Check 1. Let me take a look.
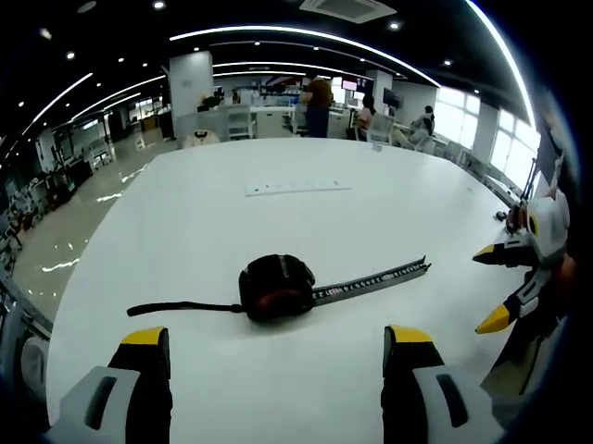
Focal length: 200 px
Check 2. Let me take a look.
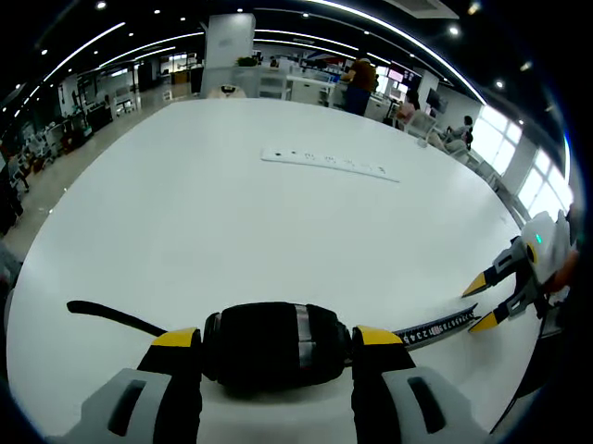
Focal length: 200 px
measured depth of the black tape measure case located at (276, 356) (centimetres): 7.0
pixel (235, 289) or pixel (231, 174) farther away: pixel (231, 174)
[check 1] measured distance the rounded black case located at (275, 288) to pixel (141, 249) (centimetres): 31.1
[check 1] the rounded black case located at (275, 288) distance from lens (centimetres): 19.4
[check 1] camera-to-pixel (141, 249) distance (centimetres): 32.1
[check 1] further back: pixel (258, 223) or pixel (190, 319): pixel (258, 223)
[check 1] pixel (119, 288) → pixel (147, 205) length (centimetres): 27.8
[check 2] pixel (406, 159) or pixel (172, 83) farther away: pixel (172, 83)
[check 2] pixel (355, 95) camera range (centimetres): 213.5
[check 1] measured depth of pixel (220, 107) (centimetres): 239.7
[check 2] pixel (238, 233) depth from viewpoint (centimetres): 21.4
